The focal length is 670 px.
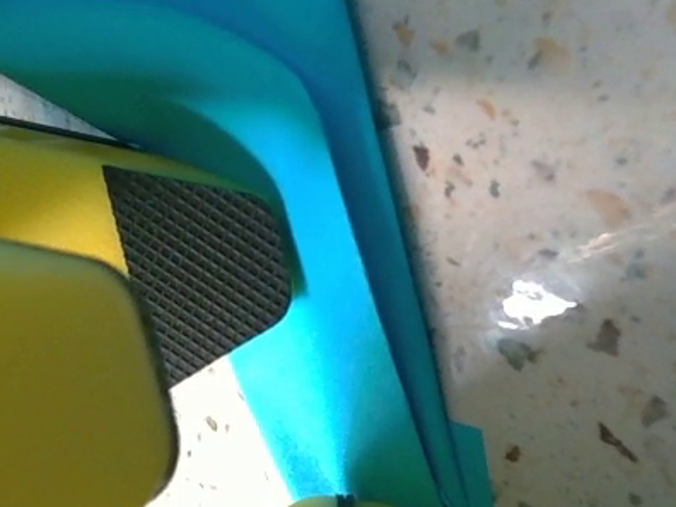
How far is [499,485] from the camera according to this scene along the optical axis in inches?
2.80

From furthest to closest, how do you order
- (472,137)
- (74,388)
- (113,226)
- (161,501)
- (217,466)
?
(161,501)
(217,466)
(113,226)
(472,137)
(74,388)

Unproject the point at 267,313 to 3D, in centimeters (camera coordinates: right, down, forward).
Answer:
(-0.9, 0.7, 8.2)

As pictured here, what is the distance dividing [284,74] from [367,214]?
1.8cm

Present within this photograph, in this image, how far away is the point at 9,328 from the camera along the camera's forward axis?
33 millimetres

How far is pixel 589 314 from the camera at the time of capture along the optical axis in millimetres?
58

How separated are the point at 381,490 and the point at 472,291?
33 millimetres

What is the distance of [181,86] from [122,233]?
2.0cm

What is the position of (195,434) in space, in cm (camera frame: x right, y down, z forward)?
(-2.7, 3.5, 12.6)

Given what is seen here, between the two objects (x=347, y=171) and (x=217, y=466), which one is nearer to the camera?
(x=347, y=171)

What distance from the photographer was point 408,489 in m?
0.08

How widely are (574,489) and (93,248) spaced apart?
61 mm

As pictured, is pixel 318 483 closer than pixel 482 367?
No

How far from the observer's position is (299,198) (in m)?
0.08

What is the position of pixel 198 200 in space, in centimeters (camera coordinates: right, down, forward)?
(-1.6, -0.6, 8.0)

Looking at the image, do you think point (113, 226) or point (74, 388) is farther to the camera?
point (113, 226)

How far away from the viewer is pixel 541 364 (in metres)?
0.06

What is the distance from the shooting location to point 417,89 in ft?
0.21

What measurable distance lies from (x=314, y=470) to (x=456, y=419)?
29 mm

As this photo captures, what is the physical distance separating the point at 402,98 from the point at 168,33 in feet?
0.12

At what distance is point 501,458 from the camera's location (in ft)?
0.23

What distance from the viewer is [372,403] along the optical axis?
3.13 inches

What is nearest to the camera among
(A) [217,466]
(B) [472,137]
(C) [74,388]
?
(C) [74,388]
